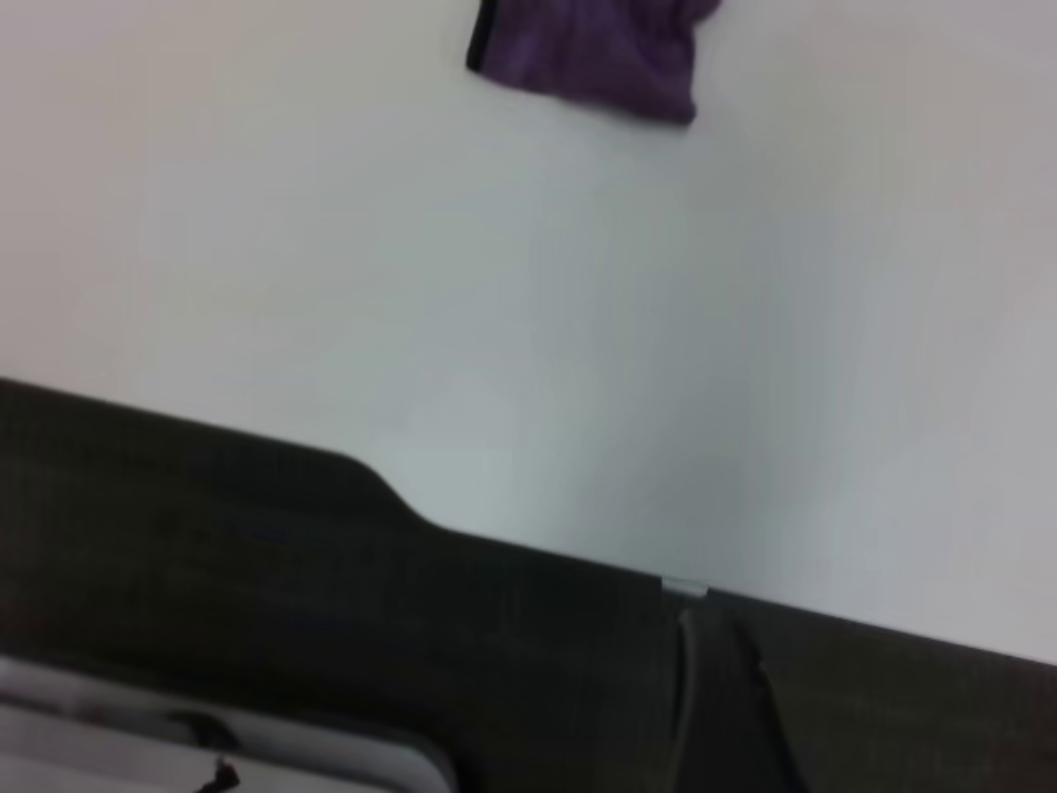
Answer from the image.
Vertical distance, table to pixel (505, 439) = 0.0 centimetres.
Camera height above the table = 50.3 centimetres.
